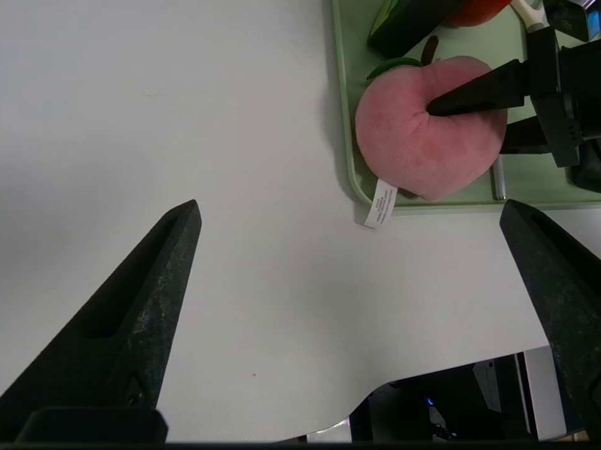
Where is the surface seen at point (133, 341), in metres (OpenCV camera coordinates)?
(-0.031, 0.022, 0.077)

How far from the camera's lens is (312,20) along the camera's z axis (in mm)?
345

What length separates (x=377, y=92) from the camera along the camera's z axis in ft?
0.989

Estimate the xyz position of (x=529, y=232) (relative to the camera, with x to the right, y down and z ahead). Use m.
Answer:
(0.060, 0.002, 0.103)

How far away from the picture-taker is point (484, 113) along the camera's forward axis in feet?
0.930

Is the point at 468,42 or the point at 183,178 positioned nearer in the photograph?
the point at 183,178

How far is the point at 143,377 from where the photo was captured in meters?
0.082

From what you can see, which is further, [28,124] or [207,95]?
[207,95]

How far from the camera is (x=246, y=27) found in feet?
1.063

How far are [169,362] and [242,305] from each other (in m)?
0.062

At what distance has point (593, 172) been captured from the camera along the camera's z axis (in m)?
0.418

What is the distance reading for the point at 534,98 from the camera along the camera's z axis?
23.8cm

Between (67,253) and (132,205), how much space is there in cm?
5.0

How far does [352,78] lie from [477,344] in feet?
0.885

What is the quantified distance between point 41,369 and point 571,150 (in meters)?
0.313

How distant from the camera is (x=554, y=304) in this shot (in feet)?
0.304

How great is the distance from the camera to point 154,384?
8.7 centimetres

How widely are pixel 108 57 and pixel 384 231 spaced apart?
250 mm

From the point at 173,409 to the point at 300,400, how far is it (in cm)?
9.2

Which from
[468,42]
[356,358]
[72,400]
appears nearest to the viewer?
[72,400]

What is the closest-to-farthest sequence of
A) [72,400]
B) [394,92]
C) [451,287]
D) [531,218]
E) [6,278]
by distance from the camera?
[72,400] < [531,218] < [6,278] < [394,92] < [451,287]

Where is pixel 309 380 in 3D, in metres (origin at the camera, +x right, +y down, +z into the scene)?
(0.007, 0.120, 0.313)

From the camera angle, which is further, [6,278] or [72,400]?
[6,278]
